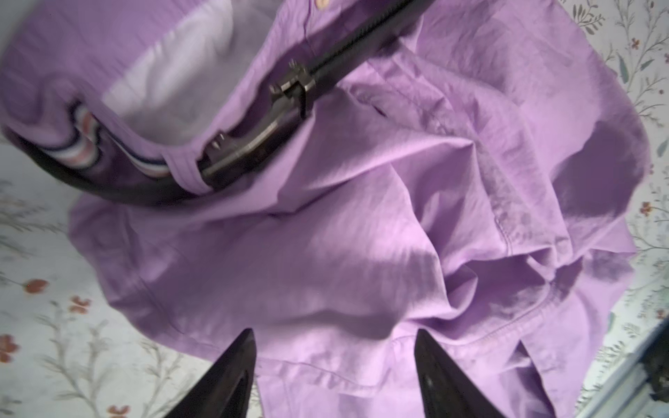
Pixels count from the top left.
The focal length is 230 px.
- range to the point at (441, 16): 7.3 in
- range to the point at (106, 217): 6.0 in
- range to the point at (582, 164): 7.8 in
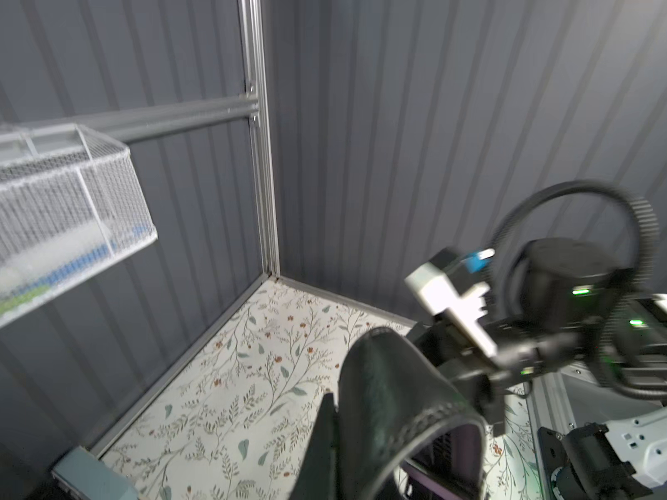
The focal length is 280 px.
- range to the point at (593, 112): 17.9 in
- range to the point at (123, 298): 19.7 in
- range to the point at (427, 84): 20.9 in
